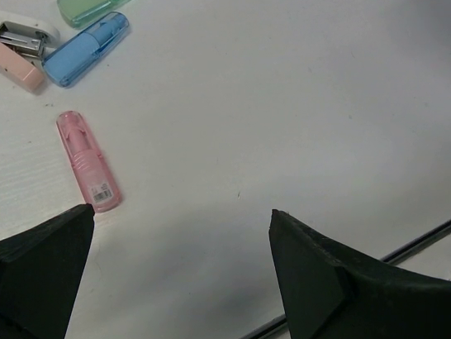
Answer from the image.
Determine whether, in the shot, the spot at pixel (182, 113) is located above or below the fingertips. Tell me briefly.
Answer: The spot at pixel (182, 113) appears above the fingertips in the shot.
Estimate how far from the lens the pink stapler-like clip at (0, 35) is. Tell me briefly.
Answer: The camera is 24.5 cm from the pink stapler-like clip at (0, 35).
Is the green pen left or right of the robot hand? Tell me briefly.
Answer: Left!
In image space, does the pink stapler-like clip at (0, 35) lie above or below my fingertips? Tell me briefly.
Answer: In the image, the pink stapler-like clip at (0, 35) is above the fingertips.
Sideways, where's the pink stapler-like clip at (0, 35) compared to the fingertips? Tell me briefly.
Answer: For the pink stapler-like clip at (0, 35): 14.2 cm left.
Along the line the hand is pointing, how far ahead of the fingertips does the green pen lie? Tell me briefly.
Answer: Approximately 20.7 cm.
